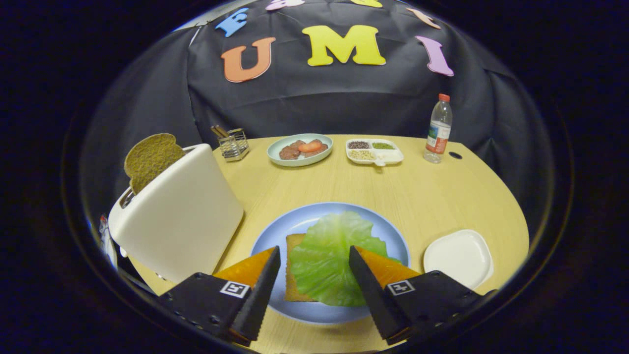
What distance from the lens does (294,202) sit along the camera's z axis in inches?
11.65

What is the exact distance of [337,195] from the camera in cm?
30.2

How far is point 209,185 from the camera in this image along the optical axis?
171 millimetres

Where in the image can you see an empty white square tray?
(460, 256)

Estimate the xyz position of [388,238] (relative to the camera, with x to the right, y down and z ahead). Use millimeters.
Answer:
(95, 90, 187)

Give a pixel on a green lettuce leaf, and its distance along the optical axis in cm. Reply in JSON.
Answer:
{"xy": [328, 257], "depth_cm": 15.5}

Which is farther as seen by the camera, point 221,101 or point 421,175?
point 221,101

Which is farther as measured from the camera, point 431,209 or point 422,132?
point 422,132

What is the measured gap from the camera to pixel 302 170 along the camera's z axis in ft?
1.287

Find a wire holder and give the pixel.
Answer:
[234, 143]

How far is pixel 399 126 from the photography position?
2.127ft

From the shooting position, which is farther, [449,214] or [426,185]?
[426,185]

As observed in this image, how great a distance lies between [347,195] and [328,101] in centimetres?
55.4

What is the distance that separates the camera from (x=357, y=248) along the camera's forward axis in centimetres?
13.7

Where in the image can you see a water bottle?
(438,130)

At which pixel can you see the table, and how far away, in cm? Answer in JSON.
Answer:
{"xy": [417, 196], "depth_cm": 27.4}

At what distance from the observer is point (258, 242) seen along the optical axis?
0.596 feet

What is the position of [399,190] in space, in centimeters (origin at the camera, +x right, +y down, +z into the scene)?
(16.5, 2.3, 29.7)

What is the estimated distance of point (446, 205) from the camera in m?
0.238

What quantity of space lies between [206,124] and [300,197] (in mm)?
880

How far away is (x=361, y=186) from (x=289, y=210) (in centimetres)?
15.6

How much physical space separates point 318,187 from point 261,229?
15.3 centimetres

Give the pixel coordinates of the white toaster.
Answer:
[180, 216]
